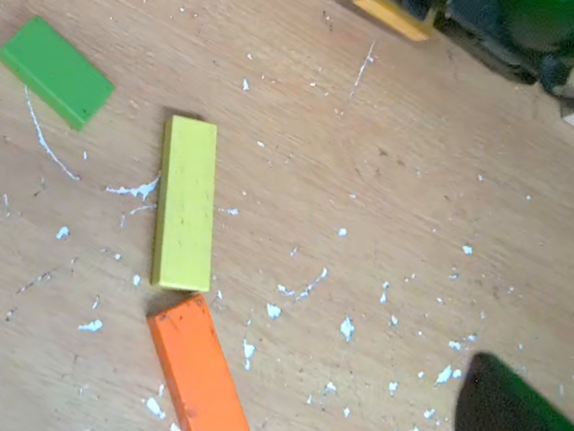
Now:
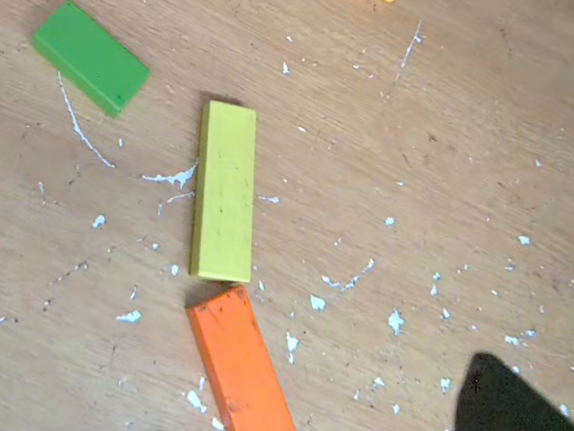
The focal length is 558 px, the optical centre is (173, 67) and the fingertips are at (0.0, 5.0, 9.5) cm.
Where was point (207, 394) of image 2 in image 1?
[166, 400]
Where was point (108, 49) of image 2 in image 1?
[75, 64]
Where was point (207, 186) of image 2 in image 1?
[169, 198]
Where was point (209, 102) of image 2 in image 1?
[172, 117]
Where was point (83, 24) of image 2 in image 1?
[50, 39]
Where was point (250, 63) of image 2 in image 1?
[212, 79]
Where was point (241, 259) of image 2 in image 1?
[201, 269]
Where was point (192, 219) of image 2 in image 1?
[154, 230]
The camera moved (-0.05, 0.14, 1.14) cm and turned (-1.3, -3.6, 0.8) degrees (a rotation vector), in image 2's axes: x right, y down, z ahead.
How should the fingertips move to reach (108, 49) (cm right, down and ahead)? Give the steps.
Match in image 1: (75, 64)
Lens distortion: small
With the camera's turn undone = (75, 64) rotated by (1.3, 3.6, -0.8) degrees = (111, 53)
Parallax in y = 53 - 49 = 4 px, too small to triangulate
Depth ≈ 30.4 cm
Right of the camera = (x - centre x) · depth / focal length = (108 - 173) · 30.4 / 558 = -3.5 cm
Down from the camera = (y - centre y) · depth / focal length = (49 - 67) · 30.4 / 558 = -1.0 cm
Offset = (right, down, depth) - fingertips = (-3.5, -1.0, 30.4) - (0.0, 5.0, 9.5) = (-3.5, -6.0, 20.9) cm
Between the fingers? no
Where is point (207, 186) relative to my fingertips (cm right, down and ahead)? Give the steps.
Match in image 1: (169, 198)
Lens distortion: small
With the camera's turn undone = (169, 198) rotated by (1.3, 3.6, -0.8) degrees = (206, 185)
Parallax in x = 206 - 207 = -1 px, too small to triangulate
Depth ≈ 29.3 cm
Right of the camera ≈ 1.8 cm
Down from the camera ≈ 5.9 cm
Offset = (right, down, depth) - fingertips = (1.8, 5.9, 29.3) - (0.0, 5.0, 9.5) = (1.8, 0.9, 19.8) cm
Between the fingers? no
